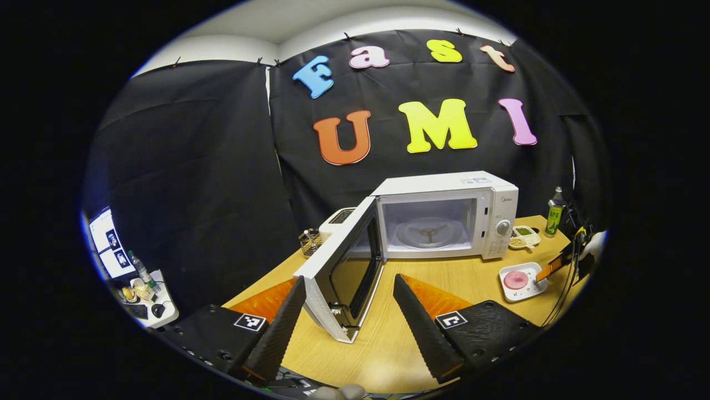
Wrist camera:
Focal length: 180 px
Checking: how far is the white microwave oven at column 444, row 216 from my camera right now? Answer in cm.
around 62.4 centimeters
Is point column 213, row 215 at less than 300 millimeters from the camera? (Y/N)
N
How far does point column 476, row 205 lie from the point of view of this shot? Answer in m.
around 0.394 meters
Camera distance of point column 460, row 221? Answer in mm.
around 573 millimeters
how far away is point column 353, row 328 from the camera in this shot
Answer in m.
around 0.260 meters
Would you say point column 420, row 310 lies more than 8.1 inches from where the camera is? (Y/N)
N
